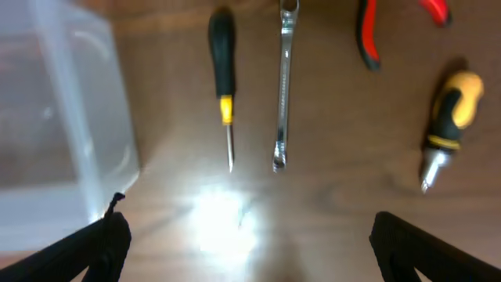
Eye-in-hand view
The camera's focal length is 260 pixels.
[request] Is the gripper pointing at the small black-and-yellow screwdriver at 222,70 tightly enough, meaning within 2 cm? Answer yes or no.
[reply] No
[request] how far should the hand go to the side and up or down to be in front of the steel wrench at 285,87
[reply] 3.6 cm to the right, 1.4 cm up
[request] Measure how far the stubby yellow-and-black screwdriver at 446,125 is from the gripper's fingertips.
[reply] 23.7 cm
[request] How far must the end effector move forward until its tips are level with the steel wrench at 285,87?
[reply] 17.9 cm
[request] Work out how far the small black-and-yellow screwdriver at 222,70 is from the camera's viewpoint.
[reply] 23.9 cm
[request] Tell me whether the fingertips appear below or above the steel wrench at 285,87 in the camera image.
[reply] Below
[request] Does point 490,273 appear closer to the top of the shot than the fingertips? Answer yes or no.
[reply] No
